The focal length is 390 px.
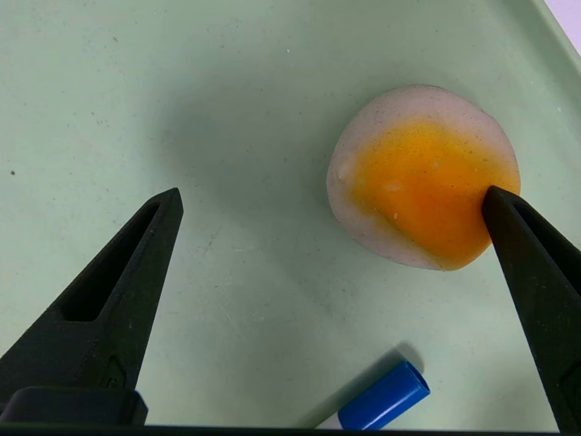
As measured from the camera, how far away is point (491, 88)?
146 mm

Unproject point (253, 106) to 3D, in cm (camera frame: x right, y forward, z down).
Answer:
(-1.4, 14.6, -4.1)

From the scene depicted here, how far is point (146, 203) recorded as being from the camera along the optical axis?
0.346ft

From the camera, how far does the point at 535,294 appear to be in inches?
3.46

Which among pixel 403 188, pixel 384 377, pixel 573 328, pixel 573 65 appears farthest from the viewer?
pixel 384 377

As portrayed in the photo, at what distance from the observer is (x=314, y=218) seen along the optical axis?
0.511ft

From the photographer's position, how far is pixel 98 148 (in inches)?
5.86

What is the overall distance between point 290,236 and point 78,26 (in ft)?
0.35

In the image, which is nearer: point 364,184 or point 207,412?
point 364,184

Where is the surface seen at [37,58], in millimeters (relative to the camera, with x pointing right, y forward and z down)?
(-91, 142, -57)

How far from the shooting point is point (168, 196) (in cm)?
10.9

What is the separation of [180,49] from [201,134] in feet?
0.10

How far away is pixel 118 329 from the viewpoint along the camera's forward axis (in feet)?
0.25

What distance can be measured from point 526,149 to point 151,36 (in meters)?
0.15

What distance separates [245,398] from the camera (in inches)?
6.81

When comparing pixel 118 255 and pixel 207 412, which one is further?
pixel 207 412

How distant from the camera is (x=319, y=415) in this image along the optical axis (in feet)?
0.58

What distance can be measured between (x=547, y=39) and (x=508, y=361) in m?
0.13

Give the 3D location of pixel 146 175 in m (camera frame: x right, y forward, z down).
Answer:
(-0.055, 0.151, -0.016)

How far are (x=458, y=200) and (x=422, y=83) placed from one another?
0.171ft

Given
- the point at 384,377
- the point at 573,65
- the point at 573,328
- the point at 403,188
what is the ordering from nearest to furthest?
the point at 573,328 → the point at 403,188 → the point at 573,65 → the point at 384,377

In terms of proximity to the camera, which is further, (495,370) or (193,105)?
(495,370)
